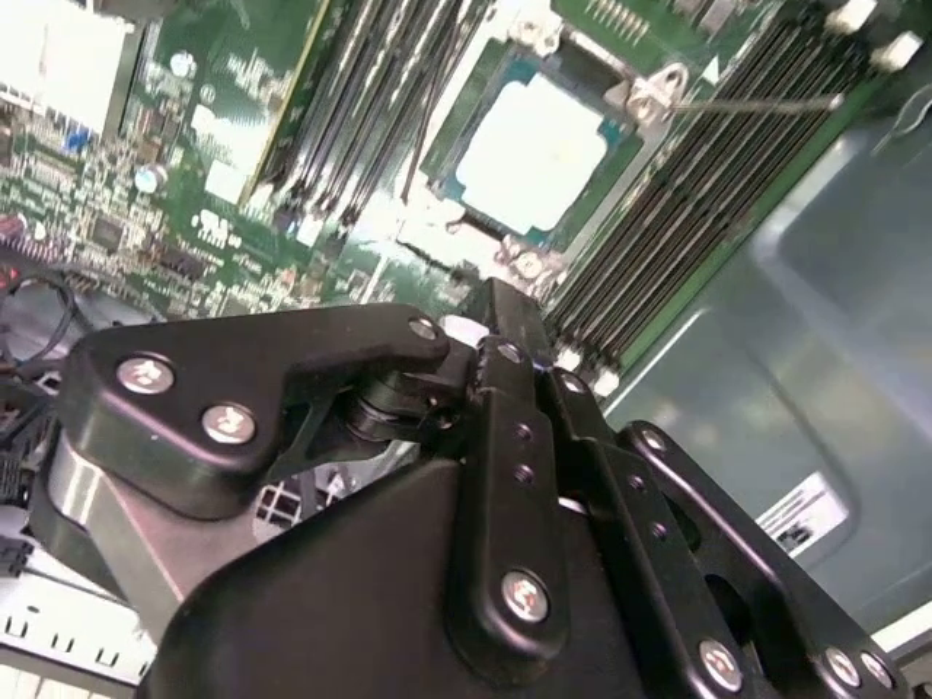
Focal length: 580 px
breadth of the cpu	45 millimetres
